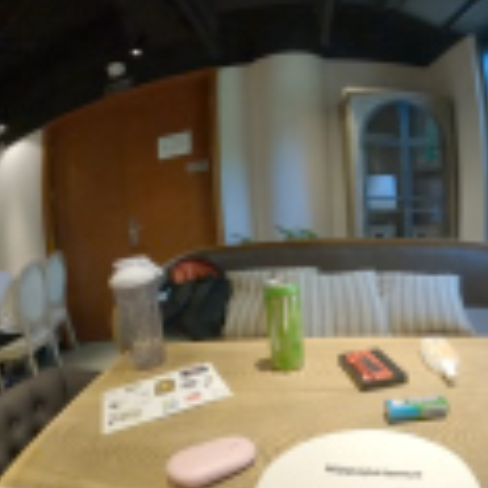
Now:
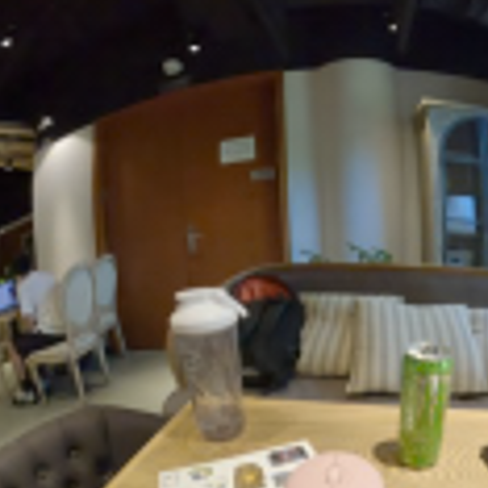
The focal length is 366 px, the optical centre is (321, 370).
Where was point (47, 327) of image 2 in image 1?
[6, 326]
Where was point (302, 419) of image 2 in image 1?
[208, 351]
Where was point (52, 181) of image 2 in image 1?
[4, 186]
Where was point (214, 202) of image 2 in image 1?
[153, 195]
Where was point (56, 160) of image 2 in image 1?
[8, 165]
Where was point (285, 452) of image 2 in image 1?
[192, 370]
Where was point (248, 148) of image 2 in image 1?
[184, 142]
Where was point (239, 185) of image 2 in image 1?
[176, 178]
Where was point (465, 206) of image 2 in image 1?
[386, 184]
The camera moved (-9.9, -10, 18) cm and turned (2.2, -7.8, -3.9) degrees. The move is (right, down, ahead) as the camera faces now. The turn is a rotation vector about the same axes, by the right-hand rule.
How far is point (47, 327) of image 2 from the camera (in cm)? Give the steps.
In image 1: (6, 326)
Lens distortion: too large to triangulate
Depth by eye ≈ 204.5 cm
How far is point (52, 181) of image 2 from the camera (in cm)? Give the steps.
In image 1: (4, 186)
Lens distortion: too large to triangulate
Depth by eye ≈ 248.2 cm
